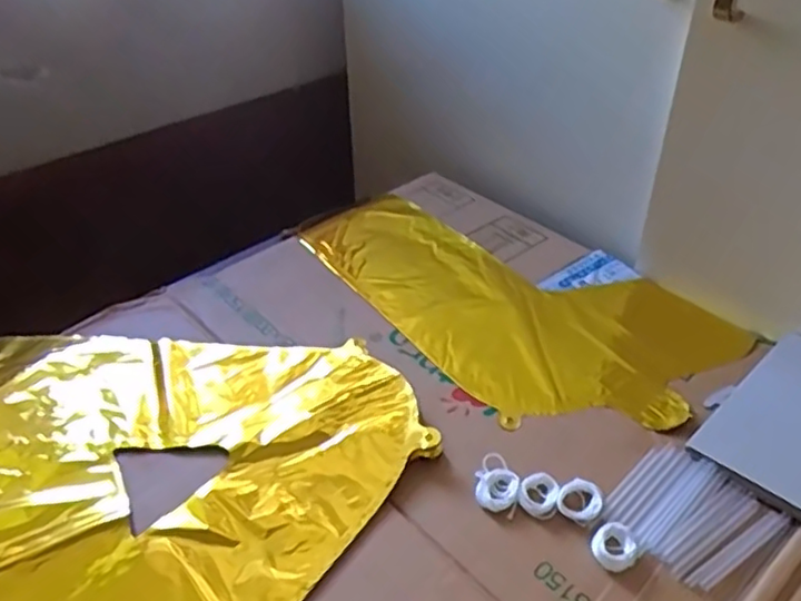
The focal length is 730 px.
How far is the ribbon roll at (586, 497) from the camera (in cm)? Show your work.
Opposite edges: (580, 478), (580, 525)
Actual size: about 2.9 cm
Apparent size = 525 - 478 = 47 px
Distance from the camera = focal length * actual size / apparent size = 730 * 2.9 / 47 = 45.0 cm
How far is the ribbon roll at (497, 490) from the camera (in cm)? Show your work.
Opposite edges: (497, 468), (497, 512)
Actual size: about 2.8 cm
Apparent size = 512 - 468 = 44 px
Distance from the camera = focal length * actual size / apparent size = 730 * 2.8 / 44 = 46.5 cm
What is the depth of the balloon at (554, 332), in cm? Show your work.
Opposite edges: (300, 231), (710, 367)
Actual size: about 36.9 cm
Apparent size = sqrt((710 - 300)^2 + (367 - 231)^2) = 432 px
Distance from the camera = focal length * actual size / apparent size = 730 * 36.9 / 432 = 62.4 cm
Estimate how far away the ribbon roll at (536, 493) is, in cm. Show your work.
Opposite edges: (539, 472), (539, 519)
Actual size: about 2.9 cm
Apparent size = 519 - 472 = 47 px
Distance from the camera = focal length * actual size / apparent size = 730 * 2.9 / 47 = 45.0 cm
